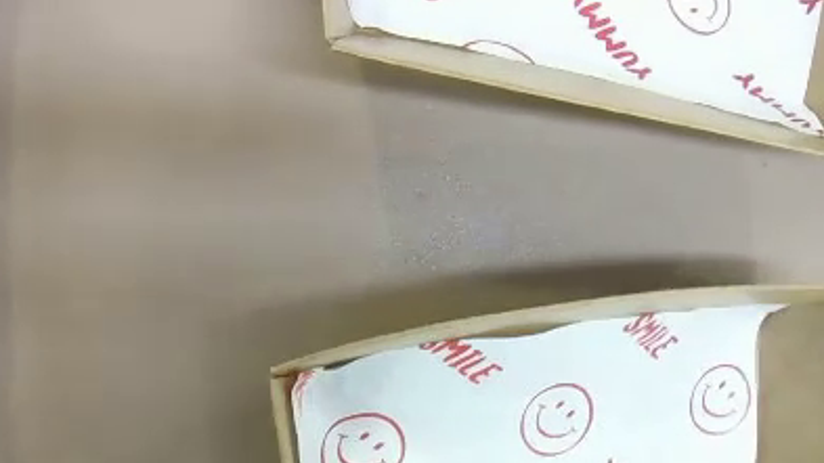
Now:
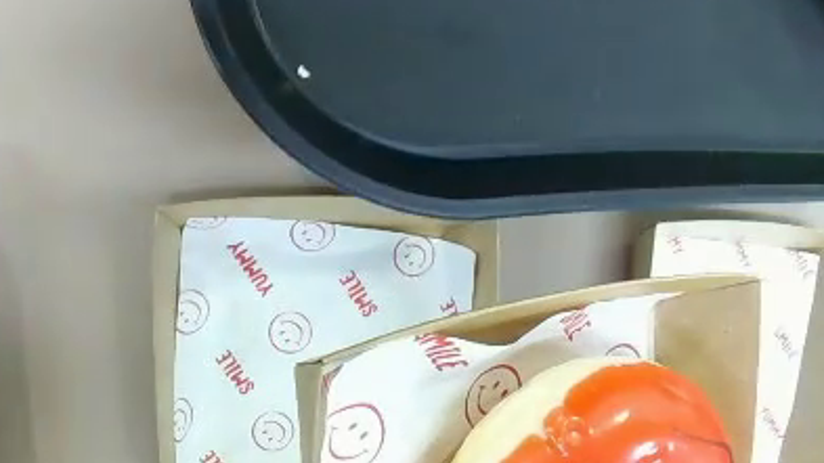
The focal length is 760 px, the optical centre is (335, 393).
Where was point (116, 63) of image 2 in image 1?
out of view
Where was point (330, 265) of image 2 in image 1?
out of view
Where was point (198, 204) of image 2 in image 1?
out of view
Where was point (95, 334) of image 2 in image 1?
out of view
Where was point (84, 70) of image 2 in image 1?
out of view
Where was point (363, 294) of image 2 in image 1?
out of view
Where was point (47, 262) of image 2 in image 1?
out of view
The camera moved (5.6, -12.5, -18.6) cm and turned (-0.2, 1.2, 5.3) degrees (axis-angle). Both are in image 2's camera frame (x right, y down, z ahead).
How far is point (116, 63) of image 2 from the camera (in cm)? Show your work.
In image 1: out of view, so can't triangulate
Depth ~ 27.4 cm
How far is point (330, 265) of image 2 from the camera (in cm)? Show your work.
In image 1: out of view, so can't triangulate
Depth ~ 30.5 cm
